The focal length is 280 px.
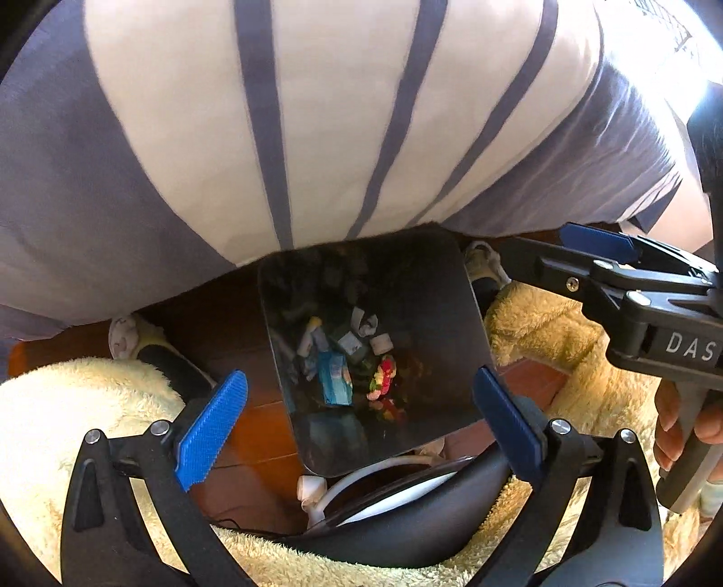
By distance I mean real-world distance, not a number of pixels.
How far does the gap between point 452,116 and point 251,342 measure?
39.7cm

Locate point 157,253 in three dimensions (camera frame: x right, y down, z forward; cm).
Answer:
(-11.1, -2.1, 12.1)

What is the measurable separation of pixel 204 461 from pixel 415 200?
17.7 centimetres

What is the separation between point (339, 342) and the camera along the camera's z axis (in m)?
0.415

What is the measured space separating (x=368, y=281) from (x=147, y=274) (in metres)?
0.341

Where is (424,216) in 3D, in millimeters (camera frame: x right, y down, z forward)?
(49, -60, 211)

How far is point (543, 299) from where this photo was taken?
29.7 cm

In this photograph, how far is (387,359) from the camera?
0.422m

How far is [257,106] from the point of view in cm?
6.9

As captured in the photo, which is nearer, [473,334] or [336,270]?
[473,334]

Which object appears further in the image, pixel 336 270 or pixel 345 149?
pixel 336 270

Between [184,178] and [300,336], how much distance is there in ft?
1.145

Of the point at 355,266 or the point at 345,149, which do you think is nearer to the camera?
the point at 345,149

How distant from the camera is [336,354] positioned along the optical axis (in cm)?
40.2

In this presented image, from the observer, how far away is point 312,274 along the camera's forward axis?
42.7 centimetres

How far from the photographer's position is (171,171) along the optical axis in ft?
0.248

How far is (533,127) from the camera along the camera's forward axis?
0.354 feet

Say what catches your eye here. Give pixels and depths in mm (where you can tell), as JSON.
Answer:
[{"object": "trash bin", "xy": [452, 316]}, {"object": "wooden floor", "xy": [253, 433], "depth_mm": 373}]
